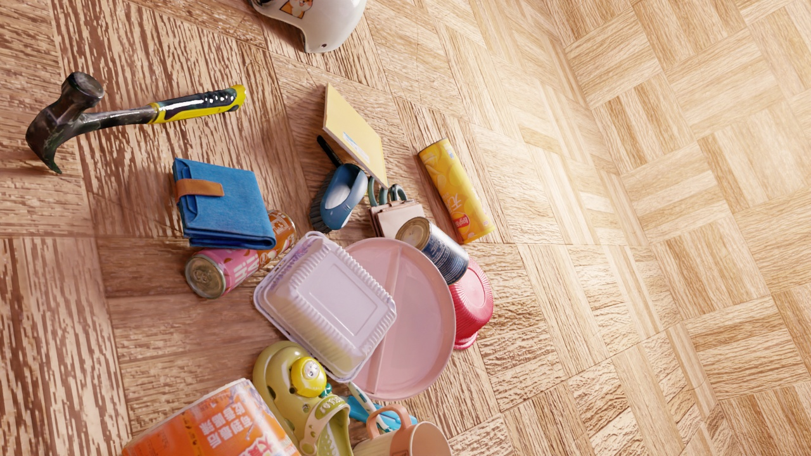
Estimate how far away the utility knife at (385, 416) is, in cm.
79.1
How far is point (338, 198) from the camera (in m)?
0.857
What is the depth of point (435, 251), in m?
0.899
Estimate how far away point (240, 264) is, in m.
0.669
